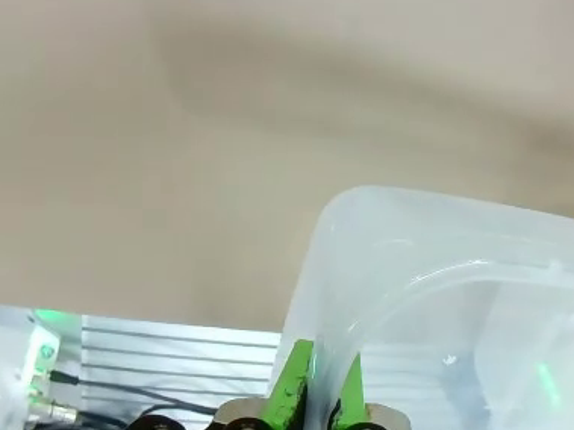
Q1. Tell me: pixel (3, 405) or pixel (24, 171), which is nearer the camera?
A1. Pixel (24, 171).

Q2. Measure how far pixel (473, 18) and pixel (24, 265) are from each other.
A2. 14.8 inches.

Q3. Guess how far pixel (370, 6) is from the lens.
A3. 13.3 inches.

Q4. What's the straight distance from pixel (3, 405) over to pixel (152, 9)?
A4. 15.7 inches.

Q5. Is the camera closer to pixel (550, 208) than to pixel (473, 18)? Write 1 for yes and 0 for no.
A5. 0

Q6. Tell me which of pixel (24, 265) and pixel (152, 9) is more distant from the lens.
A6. Pixel (24, 265).

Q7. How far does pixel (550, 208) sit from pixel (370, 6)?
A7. 9.5 inches.

